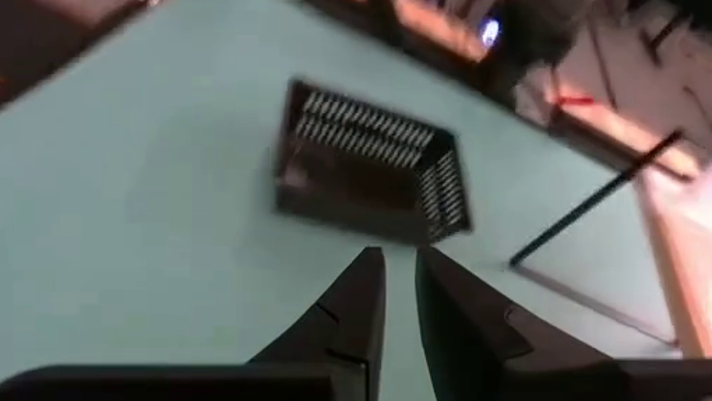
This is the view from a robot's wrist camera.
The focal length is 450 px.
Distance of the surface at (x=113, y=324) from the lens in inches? 10.0 inches
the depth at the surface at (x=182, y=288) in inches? 11.0 inches
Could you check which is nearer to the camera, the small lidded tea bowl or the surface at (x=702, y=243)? I can't see the small lidded tea bowl here.
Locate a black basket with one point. (x=363, y=171)
